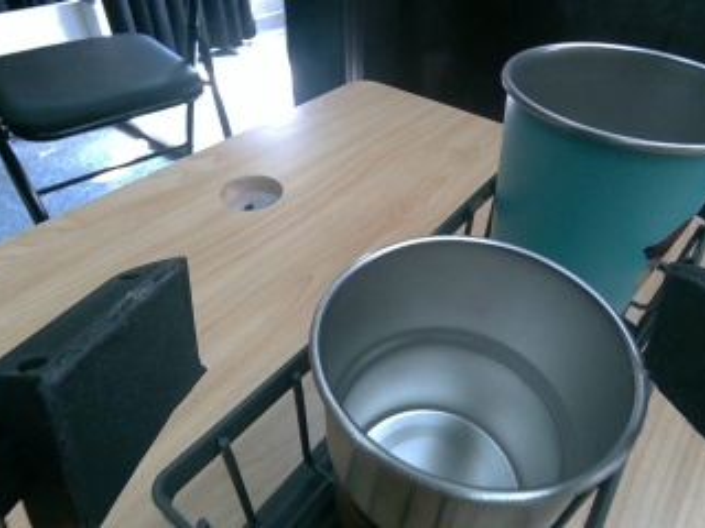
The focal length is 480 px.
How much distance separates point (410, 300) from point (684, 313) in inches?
3.29

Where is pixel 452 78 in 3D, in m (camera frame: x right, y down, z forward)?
(0.290, -0.537, 1.364)

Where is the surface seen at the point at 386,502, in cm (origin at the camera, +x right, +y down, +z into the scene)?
(0.7, 5.0, 9.9)

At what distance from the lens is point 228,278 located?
0.315m

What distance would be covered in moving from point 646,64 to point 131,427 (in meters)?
0.211

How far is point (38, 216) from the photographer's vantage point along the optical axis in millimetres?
953

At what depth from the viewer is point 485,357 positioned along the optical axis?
16.3 centimetres

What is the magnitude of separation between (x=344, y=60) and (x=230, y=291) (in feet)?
4.001

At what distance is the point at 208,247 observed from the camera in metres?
0.339

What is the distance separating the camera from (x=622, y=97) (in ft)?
0.618

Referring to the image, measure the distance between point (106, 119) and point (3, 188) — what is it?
2.631 ft

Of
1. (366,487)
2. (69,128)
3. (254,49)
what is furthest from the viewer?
(254,49)

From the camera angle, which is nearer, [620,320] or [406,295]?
[620,320]

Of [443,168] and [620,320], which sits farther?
[443,168]

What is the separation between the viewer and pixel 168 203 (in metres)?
0.377

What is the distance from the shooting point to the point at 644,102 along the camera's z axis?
0.184 m

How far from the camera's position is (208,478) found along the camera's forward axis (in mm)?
219
